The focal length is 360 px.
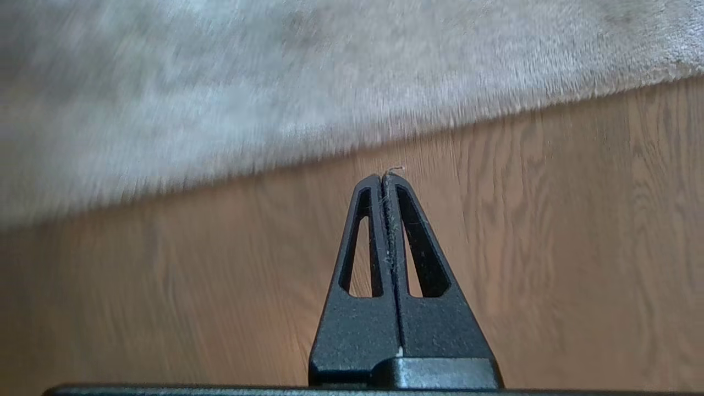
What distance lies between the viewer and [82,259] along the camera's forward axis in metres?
0.42

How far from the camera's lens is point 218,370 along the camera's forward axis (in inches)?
18.15

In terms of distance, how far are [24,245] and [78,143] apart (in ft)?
0.46

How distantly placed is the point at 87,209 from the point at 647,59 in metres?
0.72

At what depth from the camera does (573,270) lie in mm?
501

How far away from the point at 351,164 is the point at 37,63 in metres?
0.35

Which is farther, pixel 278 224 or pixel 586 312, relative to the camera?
pixel 586 312

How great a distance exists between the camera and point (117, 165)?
15.61 inches

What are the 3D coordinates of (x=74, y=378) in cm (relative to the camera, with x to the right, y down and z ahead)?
(-34.4, 22.0, 43.8)

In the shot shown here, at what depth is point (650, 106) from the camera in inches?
18.87

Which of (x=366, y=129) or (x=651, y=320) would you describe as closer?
(x=366, y=129)

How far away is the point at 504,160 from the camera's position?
46.1 centimetres

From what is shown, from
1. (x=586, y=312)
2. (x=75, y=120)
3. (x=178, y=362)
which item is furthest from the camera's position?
(x=586, y=312)

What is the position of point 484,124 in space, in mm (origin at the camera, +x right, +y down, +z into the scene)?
(167, -97, 451)

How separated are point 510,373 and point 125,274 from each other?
1.742 feet

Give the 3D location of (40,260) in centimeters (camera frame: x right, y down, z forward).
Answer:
(-36.4, 6.9, 41.2)

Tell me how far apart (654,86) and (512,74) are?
0.21 meters

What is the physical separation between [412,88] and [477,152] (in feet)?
0.39

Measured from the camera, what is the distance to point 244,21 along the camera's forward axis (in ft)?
1.28

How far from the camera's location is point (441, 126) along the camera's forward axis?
1.433 ft

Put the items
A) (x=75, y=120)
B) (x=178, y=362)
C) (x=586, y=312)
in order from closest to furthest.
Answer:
1. (x=75, y=120)
2. (x=178, y=362)
3. (x=586, y=312)

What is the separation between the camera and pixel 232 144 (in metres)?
0.41

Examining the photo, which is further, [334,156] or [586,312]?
[586,312]
